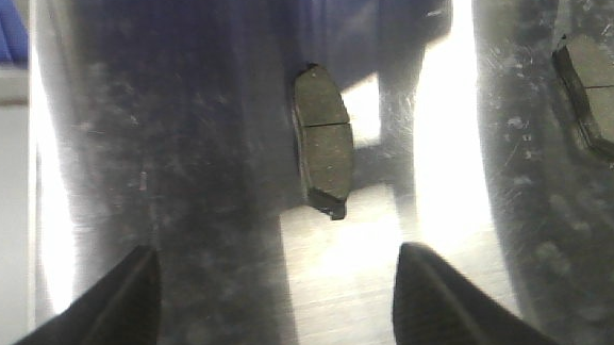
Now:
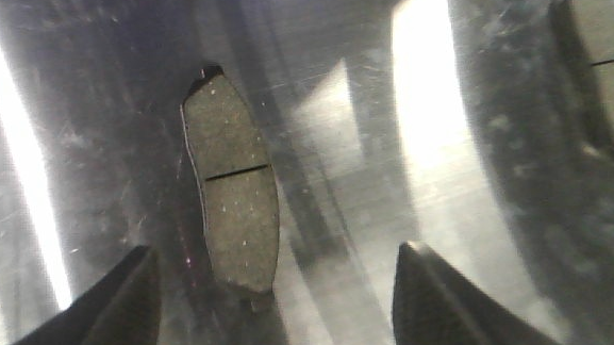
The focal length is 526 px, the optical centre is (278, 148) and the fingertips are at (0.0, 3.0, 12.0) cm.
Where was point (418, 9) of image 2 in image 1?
[453, 45]
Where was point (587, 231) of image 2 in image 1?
[583, 202]
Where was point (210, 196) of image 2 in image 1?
[308, 136]
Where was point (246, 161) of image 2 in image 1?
[333, 118]
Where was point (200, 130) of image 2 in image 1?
[304, 96]
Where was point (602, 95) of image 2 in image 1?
[592, 108]
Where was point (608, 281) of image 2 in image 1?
[598, 238]
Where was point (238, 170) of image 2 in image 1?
[328, 123]
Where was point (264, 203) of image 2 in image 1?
[344, 145]
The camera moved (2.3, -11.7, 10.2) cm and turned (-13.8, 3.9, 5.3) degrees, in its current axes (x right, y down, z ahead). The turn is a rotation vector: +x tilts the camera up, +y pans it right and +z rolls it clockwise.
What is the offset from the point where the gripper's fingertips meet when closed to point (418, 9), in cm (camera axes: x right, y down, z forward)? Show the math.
Match in image 1: (453, 45)
Lens distortion: small
Without the rotation = (453, 45) rotated by (13.8, -3.9, -5.3) degrees = (410, -108)
Shift in y = -108 − 9 = -117 px
Pixels from centre = -108 − 148 = -256 px
Depth = (focal length × move down − pixels from centre × move ahead) / shift = (526 × (-11.7) − (-256) × 10.2) / (-117) = (-6154.2 − (-2611.2)) / (-117) = -3543 / (-117) = 30.3 cm
Right of the camera = (x − centre x) × depth / focal length = (418 − 278) × 30.3 / 526 = 8.1 cm
Down from the camera = (y − centre y) × depth / focal length = (9 − 148) × 30.3 / 526 = -8.0 cm
Offset = (right, down, depth) − fingertips = (8.1, -8.0, 30.3) − (0.0, 3.0, 12.0) = (8.1, -11.0, 18.3) cm
If I closed now, would that point be between the fingertips? no
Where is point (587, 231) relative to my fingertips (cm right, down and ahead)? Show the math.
Match in image 1: (583, 202)
Lens distortion: small
Without the rotation = (583, 202) rotated by (13.8, -3.9, -5.3) degrees = (537, 49)
Shift in y = 49 − 231 = -182 px
Pixels from centre = 49 − 148 = -99 px
Depth = (focal length × move down − pixels from centre × move ahead) / shift = (526 × (-11.7) − (-99) × 10.2) / (-182) = (-6154.2 − (-1009.8)) / (-182) = -5144.4 / (-182) = 28.3 cm
Right of the camera ≈ 16.5 cm
Down from the camera ≈ 4.4 cm
Offset = (right, down, depth) − fingertips = (16.5, 4.4, 28.3) − (0.0, 3.0, 12.0) = (16.5, 1.4, 16.3) cm
If I closed now, would that point be between the fingertips? no
